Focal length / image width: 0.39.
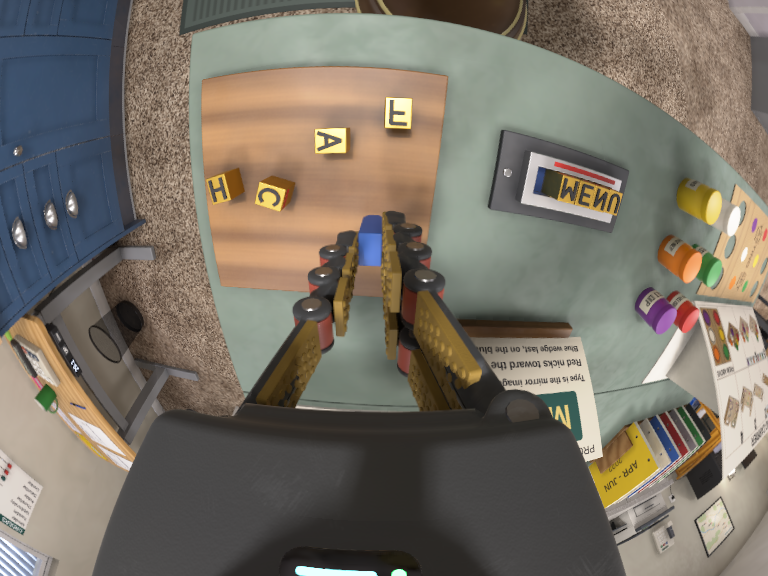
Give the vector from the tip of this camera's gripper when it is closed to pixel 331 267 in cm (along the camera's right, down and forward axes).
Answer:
(-1.6, 0.8, -3.3)

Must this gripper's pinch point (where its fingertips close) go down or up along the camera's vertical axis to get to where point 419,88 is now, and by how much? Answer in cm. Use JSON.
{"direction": "up", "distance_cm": 13.1}

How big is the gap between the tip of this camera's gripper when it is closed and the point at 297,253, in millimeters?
113

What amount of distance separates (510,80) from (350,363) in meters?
0.330

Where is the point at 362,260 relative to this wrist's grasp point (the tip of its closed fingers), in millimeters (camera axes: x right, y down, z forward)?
(-5, 0, 12)

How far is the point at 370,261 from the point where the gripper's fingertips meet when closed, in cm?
1.2

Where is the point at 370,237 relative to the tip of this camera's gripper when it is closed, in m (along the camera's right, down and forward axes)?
(0.000, -0.012, 0.004)

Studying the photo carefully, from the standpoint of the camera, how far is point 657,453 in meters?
0.405

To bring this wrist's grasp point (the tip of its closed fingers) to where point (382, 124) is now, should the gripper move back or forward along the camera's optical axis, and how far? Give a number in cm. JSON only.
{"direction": "forward", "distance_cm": 3.3}

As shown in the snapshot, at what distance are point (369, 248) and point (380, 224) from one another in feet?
0.066

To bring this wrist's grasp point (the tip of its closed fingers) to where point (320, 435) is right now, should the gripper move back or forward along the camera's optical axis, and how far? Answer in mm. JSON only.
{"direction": "back", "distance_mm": 121}

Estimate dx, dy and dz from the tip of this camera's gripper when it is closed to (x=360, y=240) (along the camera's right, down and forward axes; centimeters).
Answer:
(-0.6, -1.1, 0.5)

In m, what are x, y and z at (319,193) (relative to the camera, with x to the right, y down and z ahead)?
(-0.052, -0.076, 0.229)

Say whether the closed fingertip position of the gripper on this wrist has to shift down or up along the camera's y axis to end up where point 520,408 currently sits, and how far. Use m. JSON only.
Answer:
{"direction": "down", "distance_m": 0.042}

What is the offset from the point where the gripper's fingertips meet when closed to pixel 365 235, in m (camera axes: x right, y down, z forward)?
(-0.003, -0.013, 0.004)

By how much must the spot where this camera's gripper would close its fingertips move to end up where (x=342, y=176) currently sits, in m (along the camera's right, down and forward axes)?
(-0.025, -0.071, 0.054)

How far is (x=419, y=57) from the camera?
0.179 metres

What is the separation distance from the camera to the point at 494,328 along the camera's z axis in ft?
0.971

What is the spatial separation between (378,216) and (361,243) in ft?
0.116

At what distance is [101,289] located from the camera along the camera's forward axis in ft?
3.989
